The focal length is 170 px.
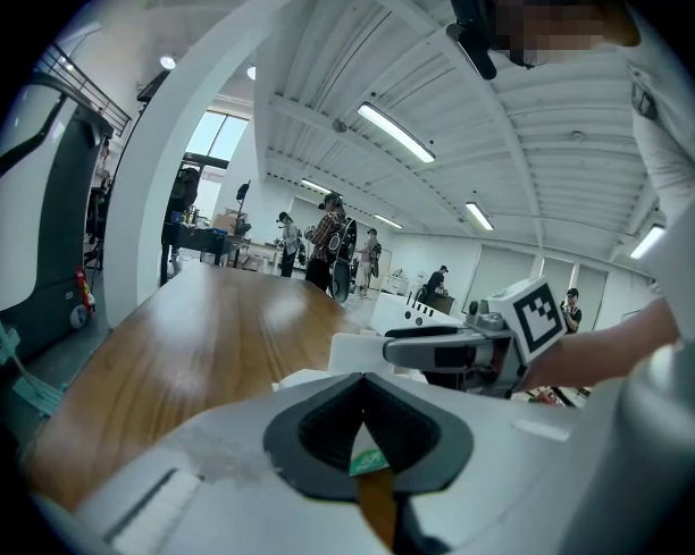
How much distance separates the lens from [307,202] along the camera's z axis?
5190mm

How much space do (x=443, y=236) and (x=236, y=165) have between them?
21.737 ft

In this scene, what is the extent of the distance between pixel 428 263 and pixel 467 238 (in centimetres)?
130.1

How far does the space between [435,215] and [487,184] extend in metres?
2.000

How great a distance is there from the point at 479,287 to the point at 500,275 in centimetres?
62.0

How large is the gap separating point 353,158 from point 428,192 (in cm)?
160.0

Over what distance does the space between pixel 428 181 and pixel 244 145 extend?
214.75 inches

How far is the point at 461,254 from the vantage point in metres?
4.124

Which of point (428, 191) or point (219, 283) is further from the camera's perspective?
point (428, 191)

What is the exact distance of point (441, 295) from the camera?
4196 mm

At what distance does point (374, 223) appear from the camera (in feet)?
15.984

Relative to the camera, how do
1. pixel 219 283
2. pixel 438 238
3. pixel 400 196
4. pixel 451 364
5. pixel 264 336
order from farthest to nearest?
pixel 438 238 > pixel 400 196 > pixel 219 283 > pixel 264 336 > pixel 451 364

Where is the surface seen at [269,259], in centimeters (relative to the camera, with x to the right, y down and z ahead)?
(-242.5, -57.5, 511.9)

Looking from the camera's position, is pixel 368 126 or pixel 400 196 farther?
pixel 400 196

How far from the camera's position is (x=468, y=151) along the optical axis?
173.0 cm

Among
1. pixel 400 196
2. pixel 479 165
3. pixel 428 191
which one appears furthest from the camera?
pixel 400 196

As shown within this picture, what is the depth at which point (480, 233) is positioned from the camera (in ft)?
12.320

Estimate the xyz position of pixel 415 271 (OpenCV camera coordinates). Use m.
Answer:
(2.046, -0.181, 4.974)

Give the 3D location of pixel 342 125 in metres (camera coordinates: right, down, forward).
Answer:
(-0.084, -1.885, 1.735)

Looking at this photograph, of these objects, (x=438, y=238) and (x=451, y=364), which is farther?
(x=438, y=238)

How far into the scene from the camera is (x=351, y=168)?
3347 millimetres

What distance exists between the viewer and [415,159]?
7.853 ft

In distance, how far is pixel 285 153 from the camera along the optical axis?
333.7 cm
